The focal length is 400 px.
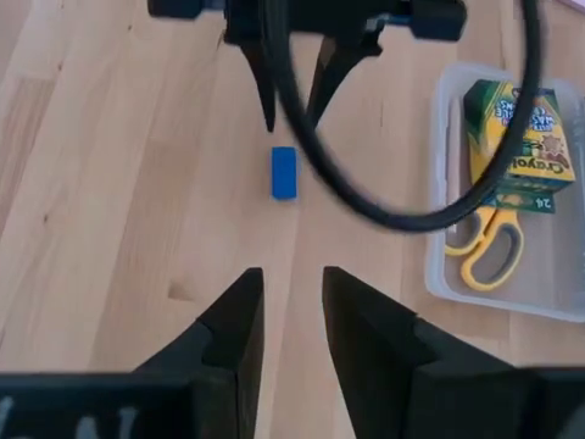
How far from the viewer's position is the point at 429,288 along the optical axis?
1.091 feet

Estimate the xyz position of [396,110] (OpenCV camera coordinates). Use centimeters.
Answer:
(10.0, -10.6, 39.1)

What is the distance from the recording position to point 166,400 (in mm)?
32

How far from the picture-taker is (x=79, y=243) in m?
0.308

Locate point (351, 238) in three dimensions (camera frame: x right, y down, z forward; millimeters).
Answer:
(50, 16, 346)

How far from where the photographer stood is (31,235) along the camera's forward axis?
11.94 inches

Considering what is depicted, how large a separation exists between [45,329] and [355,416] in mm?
291

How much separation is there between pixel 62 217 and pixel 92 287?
0.065m

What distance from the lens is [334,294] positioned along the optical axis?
93 millimetres

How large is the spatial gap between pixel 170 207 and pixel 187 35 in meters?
0.180

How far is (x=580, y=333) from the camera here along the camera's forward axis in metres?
0.353

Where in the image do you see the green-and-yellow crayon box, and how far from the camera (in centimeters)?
(542, 149), 35.2 centimeters

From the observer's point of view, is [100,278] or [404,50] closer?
[100,278]

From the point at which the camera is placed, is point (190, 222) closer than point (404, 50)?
Yes

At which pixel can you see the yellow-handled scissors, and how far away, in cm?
(488, 249), 35.2 cm

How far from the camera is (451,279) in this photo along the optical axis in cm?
34.1

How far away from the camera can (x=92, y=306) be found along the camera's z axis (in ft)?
0.971

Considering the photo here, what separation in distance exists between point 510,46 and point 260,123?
0.941ft
